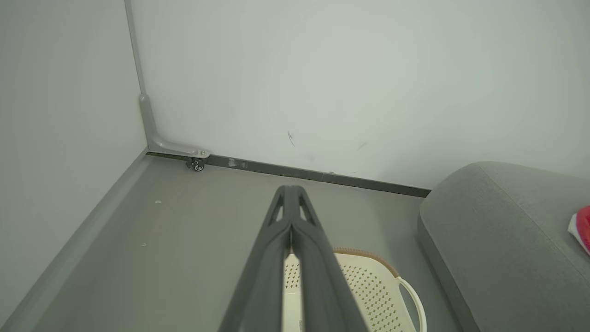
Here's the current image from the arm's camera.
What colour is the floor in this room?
Grey
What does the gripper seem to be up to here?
It may be about to move something into or out of the container below it, though it isn't holding anything that can be seen.
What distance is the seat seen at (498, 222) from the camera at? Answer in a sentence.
It's 0.486 metres away.
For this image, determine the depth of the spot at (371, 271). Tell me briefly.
Around 0.515 metres.
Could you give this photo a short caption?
Gripper above a room's corner floor
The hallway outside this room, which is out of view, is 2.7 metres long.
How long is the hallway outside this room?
The hallway is 2.7 metres long.
